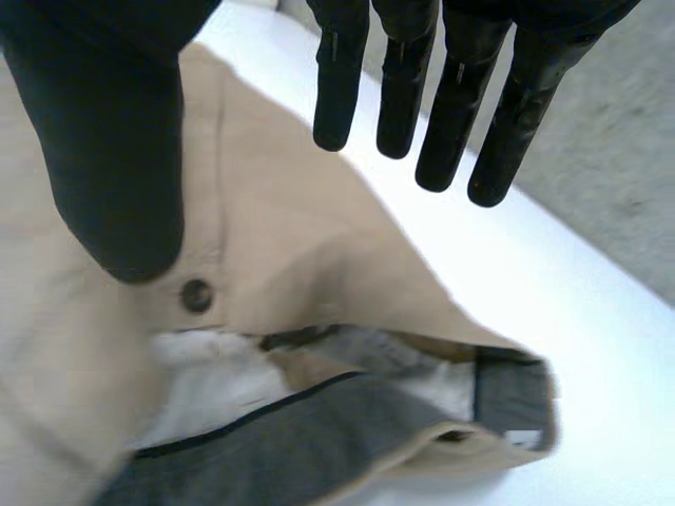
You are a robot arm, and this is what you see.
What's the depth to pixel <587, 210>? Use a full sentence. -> Pixel <587, 210> sits 58.6 centimeters from the camera.
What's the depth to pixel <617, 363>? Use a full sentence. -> Pixel <617, 363> sits 43.2 centimeters from the camera.
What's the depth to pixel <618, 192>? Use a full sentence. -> Pixel <618, 192> sits 55.6 centimeters from the camera.
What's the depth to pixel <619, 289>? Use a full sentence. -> Pixel <619, 289> sits 53.0 centimeters from the camera.
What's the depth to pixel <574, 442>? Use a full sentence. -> Pixel <574, 442> sits 35.2 centimeters from the camera.
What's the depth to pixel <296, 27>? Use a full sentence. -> Pixel <296, 27> sits 83.6 centimeters from the camera.
